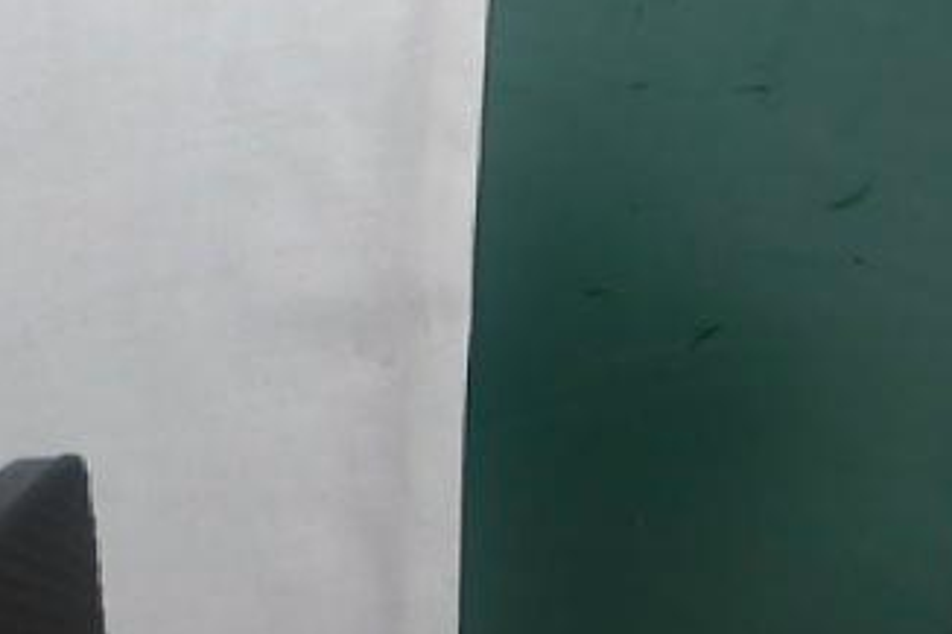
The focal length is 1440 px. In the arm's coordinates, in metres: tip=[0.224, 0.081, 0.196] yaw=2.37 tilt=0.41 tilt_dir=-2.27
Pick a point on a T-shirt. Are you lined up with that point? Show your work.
T-shirt: at (13, 42)
Spot straight below the gripper: (531, 408)
Error right in the image ≈ -0.087 m
Error up in the image ≈ 0.059 m
Image right, in the arm's axes = (cos(yaw), sin(yaw)) = (cos(2.37), sin(2.37)) = (-0.717, 0.697)
Image up, in the arm's axes = (-sin(yaw), cos(yaw)) = (-0.697, -0.717)
Move = error right * image right + error up * image up = -0.087 * (-0.717, 0.697) + 0.059 * (-0.697, -0.717) = (0.021, -0.103) m
New position = tip + move = (0.224, 0.081) + (0.021, -0.103) = (0.245, -0.022) m
Distance to move = sqrt(0.021^2 + (-0.103)^2) = 0.105 m
Lined up (within 0.02 m)? 0.105 >= 0.02, so no
